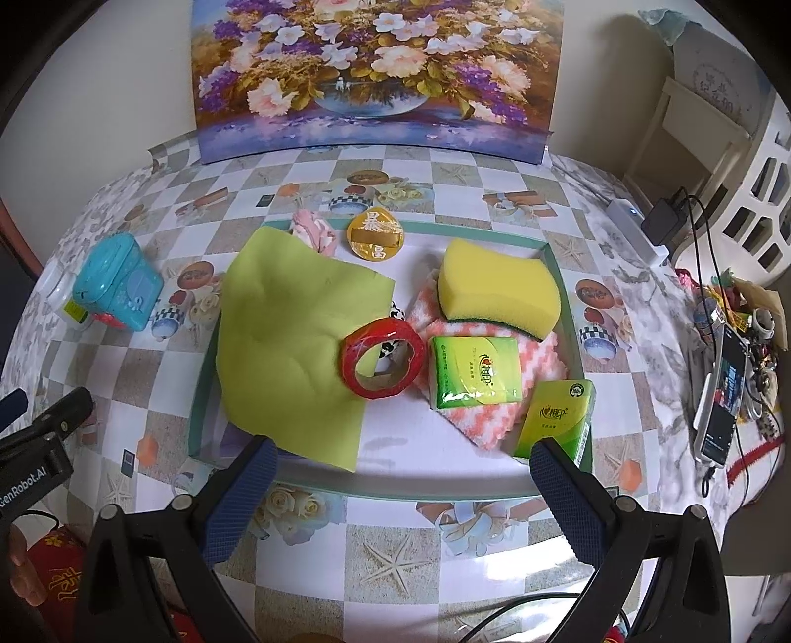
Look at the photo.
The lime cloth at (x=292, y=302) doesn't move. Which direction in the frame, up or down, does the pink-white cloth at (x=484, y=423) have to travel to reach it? up
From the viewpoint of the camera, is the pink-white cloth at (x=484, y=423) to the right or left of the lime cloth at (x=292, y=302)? right
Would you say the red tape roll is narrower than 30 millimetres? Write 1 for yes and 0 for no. 0
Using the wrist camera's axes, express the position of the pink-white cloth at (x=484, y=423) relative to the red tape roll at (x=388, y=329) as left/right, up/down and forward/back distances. right: 65 millimetres, down: 63 millimetres, forward: 10 millimetres
